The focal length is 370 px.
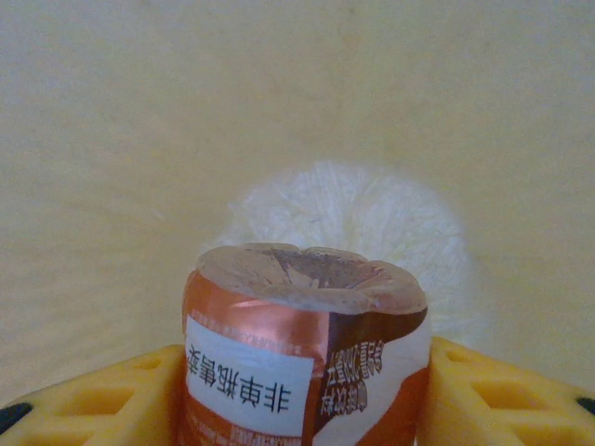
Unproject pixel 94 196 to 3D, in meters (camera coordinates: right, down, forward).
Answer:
(-0.153, -0.021, 0.280)

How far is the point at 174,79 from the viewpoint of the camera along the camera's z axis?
273 mm

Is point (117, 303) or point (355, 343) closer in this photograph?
point (355, 343)

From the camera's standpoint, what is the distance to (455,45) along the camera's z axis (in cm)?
23.9

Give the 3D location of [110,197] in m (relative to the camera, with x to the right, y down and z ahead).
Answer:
(-0.140, -0.021, 0.278)

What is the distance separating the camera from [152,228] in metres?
0.274

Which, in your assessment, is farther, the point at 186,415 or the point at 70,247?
the point at 70,247

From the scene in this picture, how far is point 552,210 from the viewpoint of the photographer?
23.2 cm

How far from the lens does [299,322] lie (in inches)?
2.44

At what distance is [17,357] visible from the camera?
286 mm

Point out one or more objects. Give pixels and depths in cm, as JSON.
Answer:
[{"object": "orange-labelled bottle", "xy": [305, 353], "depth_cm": 6.1}]

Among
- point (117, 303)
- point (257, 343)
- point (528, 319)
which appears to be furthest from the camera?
point (117, 303)

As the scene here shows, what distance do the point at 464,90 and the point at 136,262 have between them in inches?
10.33

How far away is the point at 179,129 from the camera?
27.2 centimetres

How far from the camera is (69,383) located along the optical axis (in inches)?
2.75

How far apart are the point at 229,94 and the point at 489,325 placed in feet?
0.799

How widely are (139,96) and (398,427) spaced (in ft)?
0.928

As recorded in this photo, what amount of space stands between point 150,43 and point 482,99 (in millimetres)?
244
